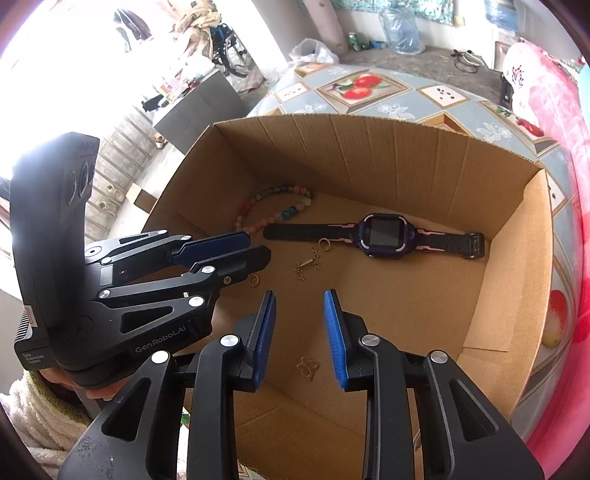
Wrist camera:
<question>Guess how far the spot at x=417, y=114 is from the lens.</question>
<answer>Maybe 25 cm.</answer>
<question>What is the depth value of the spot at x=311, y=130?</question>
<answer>Roughly 17 cm from the viewpoint.</answer>
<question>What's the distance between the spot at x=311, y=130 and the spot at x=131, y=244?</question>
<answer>It comes to 17 cm.</answer>
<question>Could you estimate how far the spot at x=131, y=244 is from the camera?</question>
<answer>The camera is 13 cm from the spot at x=131, y=244.</answer>
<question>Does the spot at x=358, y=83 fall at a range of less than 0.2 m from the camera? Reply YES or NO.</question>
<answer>NO</answer>
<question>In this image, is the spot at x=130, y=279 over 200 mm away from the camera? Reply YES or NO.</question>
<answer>NO</answer>
